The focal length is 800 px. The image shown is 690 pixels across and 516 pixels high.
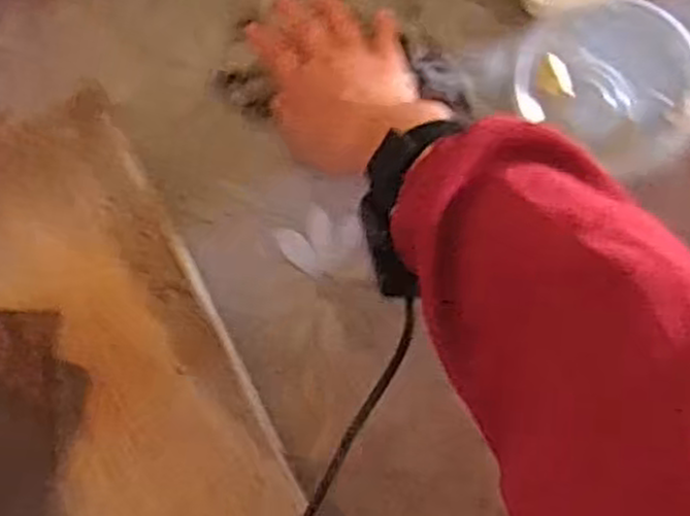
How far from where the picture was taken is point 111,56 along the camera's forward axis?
55.5cm

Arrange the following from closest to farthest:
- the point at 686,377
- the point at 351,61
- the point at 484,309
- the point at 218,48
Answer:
the point at 686,377 → the point at 484,309 → the point at 351,61 → the point at 218,48

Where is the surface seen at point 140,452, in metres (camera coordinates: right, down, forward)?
(-0.131, 0.123, 0.506)

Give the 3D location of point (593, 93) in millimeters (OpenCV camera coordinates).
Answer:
(171, -115, 562)

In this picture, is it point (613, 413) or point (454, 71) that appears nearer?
point (613, 413)

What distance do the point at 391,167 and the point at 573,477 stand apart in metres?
0.208

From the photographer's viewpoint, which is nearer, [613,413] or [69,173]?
[613,413]

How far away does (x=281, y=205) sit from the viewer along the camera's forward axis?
54.9 cm

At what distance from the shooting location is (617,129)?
54.6 centimetres

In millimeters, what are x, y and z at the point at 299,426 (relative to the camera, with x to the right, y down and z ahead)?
(-32, 113, 541)

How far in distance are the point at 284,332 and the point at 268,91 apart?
0.541 feet

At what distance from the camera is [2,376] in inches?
20.00

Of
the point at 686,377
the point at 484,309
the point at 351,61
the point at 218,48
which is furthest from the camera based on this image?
the point at 218,48

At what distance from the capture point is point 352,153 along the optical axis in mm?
470

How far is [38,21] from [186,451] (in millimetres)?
321

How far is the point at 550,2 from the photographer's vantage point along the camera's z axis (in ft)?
1.751

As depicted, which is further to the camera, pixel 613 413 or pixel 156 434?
pixel 156 434

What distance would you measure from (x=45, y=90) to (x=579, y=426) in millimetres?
444

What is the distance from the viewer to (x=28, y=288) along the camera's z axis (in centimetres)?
51.4

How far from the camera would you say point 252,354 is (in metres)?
0.547

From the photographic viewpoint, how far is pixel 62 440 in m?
0.504

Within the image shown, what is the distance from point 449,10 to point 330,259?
0.192 meters

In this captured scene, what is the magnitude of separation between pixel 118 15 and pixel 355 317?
273 millimetres
